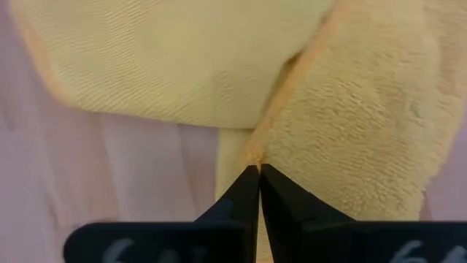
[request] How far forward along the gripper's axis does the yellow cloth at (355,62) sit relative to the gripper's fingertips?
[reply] Still 0.7in.
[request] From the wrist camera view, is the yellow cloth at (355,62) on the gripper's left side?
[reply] no
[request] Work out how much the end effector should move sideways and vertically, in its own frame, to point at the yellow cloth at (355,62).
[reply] Shift 1.8in to the right and 1.9in up.
